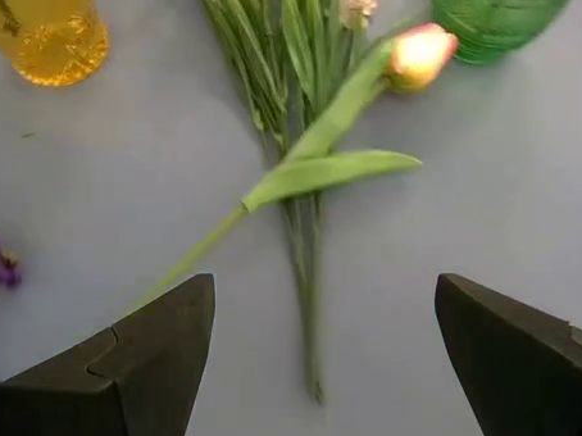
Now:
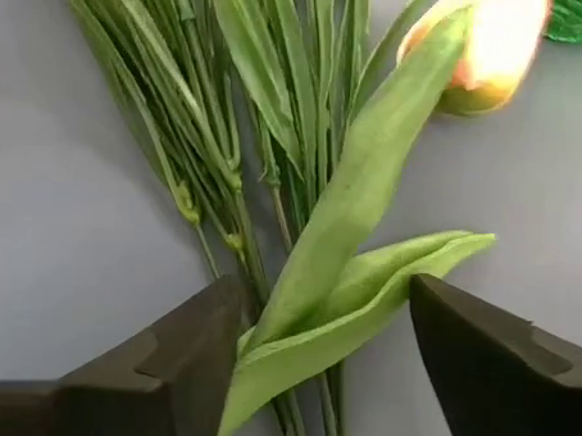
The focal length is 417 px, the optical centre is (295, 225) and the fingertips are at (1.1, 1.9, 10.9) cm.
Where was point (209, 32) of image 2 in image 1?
[279, 42]
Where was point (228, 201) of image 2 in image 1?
[279, 119]
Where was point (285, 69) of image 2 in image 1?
[313, 60]
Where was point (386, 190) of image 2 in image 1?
[352, 114]
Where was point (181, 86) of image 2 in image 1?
[263, 64]
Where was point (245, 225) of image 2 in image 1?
[286, 133]
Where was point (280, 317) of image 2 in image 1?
[293, 157]
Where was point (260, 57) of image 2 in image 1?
[304, 53]
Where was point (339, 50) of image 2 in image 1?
[344, 53]
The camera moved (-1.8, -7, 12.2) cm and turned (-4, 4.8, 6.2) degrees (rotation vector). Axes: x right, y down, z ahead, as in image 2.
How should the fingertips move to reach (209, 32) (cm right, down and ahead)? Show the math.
In image 1: (279, 42)
Lens distortion: small
Corrected for the turn = (279, 42) rotated by (4, -4.8, -6.2) degrees = (220, 9)
Parallax in y = 9 − 32 = -23 px
Pixels from centre = 9 − 225 = -216 px
Depth = (focal length × move down − pixels from centre × move ahead) / parallax = (417 × (-7) − (-216) × 12.2) / (-23) = (-2919 − (-2635.2)) / (-23) = -283.8 / (-23) = 12.3 cm
Right of the camera = (x − centre x) × depth / focal length = (209 − 295) × 12.3 / 417 = -2.5 cm
Down from the camera = (y − centre y) × depth / focal length = (32 − 225) × 12.3 / 417 = -5.7 cm
From the fingertips = (right, down, depth) − fingertips = (-2.5, -5.7, 12.3) − (1.1, 1.9, 10.9) = (-3.6, -7.6, 1.4) cm
Is that point where the fingertips would close? no
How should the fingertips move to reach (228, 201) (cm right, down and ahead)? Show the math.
In image 1: (279, 119)
Lens distortion: small
Corrected for the turn = (279, 119) rotated by (4, -4.8, -6.2) degrees = (230, 91)
Parallax in y = 91 − 201 = -110 px
Pixels from centre = 91 − 225 = -134 px
Depth = (focal length × move down − pixels from centre × move ahead) / parallax = (417 × (-7) − (-134) × 12.2) / (-110) = (-2919 − (-1634.8)) / (-110) = -1284.2 / (-110) = 11.7 cm
Right of the camera = (x − centre x) × depth / focal length = (228 − 295) × 11.7 / 417 = -1.9 cm
Down from the camera = (y − centre y) × depth / focal length = (201 − 225) × 11.7 / 417 = -0.7 cm
From the fingertips = (right, down, depth) − fingertips = (-1.9, -0.7, 11.7) − (1.1, 1.9, 10.9) = (-3.0, -2.6, 0.8) cm
Is that point where the fingertips would close? no
